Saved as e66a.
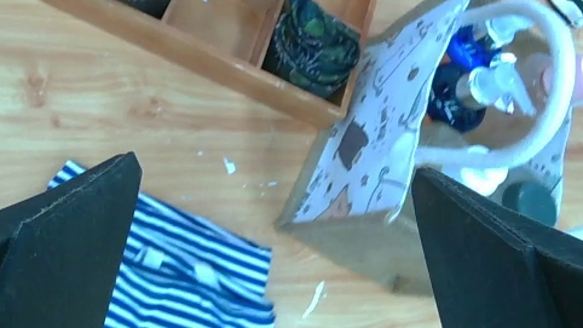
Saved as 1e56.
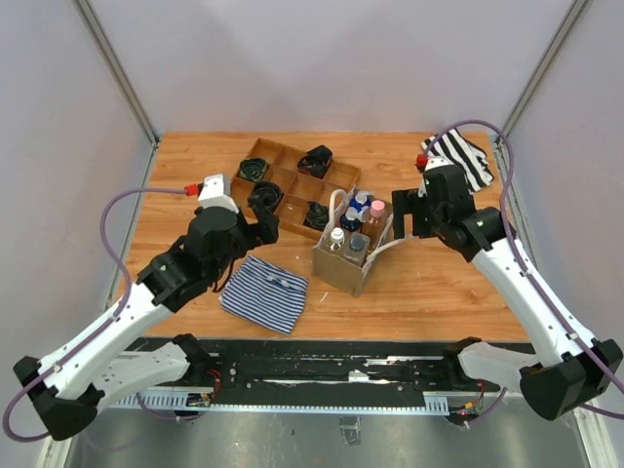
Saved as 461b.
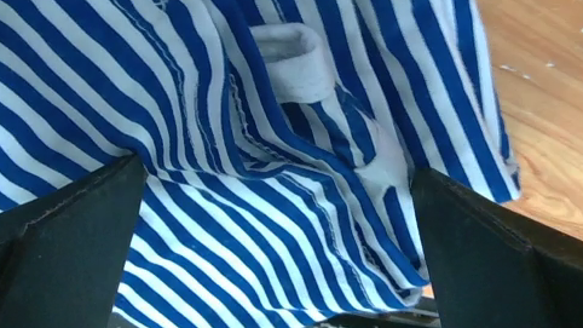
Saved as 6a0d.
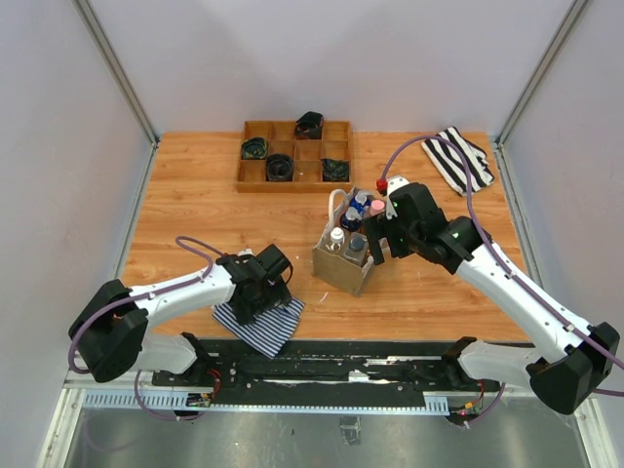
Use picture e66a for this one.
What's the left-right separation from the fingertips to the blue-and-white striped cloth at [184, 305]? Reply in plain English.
The lateral move that lines the hand up with the blue-and-white striped cloth at [184, 305] is 2.7 in to the left.
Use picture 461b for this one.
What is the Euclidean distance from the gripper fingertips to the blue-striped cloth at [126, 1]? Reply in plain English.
Distance from the claw tips to the blue-striped cloth at [126, 1] is estimated at 2.7 in.
